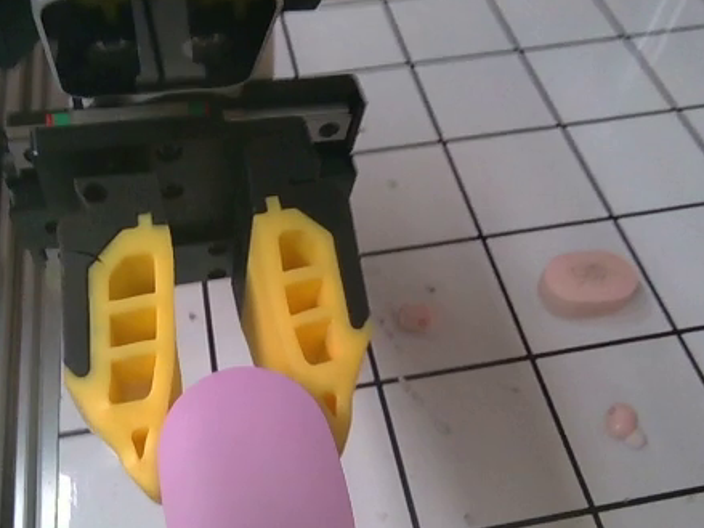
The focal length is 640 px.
What gripper opening do I need for the tile @ <485, 456>? (Unit: cm) Tell me briefly. -> Approximately 9.4 cm.
i need the depth for the tile @ <485, 456>
(Unit: cm) Tell me briefly. -> 37.1 cm, roughly.
